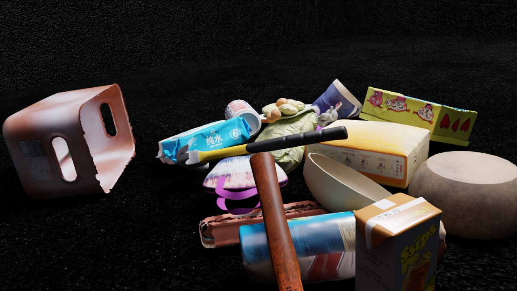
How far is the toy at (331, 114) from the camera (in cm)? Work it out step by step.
Edges: (341, 102), (318, 126)
Actual size across the view ≈ 7.2 cm
Size in the image = sqrt((341 - 318)^2 + (126 - 102)^2) = 33 px
Focal length ≈ 370 px
Distance = focal length * actual size / size in the image = 370 * 7.2 / 33 = 80.7 cm
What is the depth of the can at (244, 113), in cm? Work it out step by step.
Edges: (227, 105), (260, 128)
Actual size across the view ≈ 10.8 cm
Size in the image = sqrt((260 - 227)^2 + (128 - 105)^2) = 40 px
Distance = focal length * actual size / size in the image = 370 * 10.8 / 40 = 99.9 cm
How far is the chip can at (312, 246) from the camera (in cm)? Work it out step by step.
Edges: (241, 258), (355, 243)
Actual size across the view ≈ 13.5 cm
Size in the image = sqrt((355 - 241)^2 + (258 - 243)^2) = 115 px
Distance = focal length * actual size / size in the image = 370 * 13.5 / 115 = 43.4 cm
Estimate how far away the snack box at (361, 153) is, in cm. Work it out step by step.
Edges: (305, 146), (418, 167)
Actual size across the view ≈ 22.2 cm
Size in the image = sqrt((418 - 305)^2 + (167 - 146)^2) = 115 px
Distance = focal length * actual size / size in the image = 370 * 22.2 / 115 = 71.4 cm
